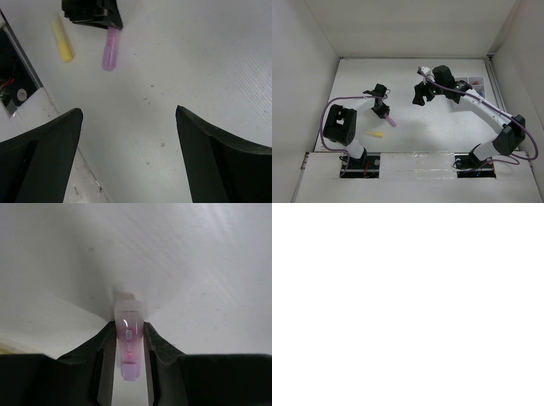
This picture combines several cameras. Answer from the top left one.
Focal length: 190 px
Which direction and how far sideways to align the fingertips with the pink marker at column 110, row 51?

4.2 centimeters to the left

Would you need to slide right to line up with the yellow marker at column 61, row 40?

no

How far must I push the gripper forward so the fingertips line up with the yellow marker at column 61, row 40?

26.2 centimeters

